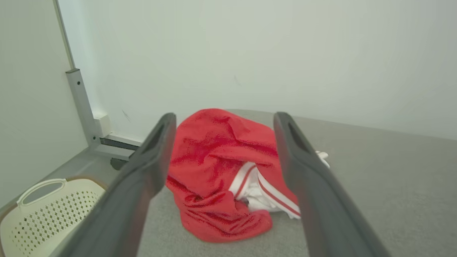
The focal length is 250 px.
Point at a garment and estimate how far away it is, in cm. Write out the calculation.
Position in the image: (216, 157)
Opposite edges: (202, 110), (247, 238)
Span in pixels = √((247 − 202)² + (238 − 110)²) = 136 px
Physical span ≈ 16.1 cm
Distance from the camera = focal length × physical span ÷ span in pixels = 250 × 16.1 ÷ 136 = 29.6 cm
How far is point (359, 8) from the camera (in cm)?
54.1
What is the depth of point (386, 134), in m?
0.45
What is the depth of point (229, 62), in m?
0.70
